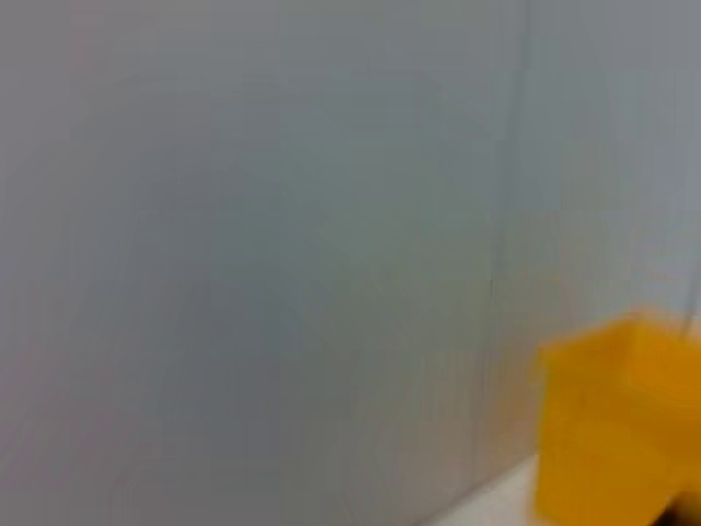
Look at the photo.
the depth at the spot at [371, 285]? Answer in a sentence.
From the viewpoint of this photo, the spot at [371, 285] is 0.373 m away.

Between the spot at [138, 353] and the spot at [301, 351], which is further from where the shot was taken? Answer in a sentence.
Of the spot at [301, 351] and the spot at [138, 353], the more remote from the camera is the spot at [301, 351].

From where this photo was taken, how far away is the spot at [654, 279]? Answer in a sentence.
The spot at [654, 279] lies at roughly 0.659 m from the camera.

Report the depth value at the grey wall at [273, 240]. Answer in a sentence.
From where the picture was taken, the grey wall at [273, 240] is about 0.317 m away.

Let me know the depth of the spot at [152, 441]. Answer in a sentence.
The spot at [152, 441] lies at roughly 0.297 m from the camera.

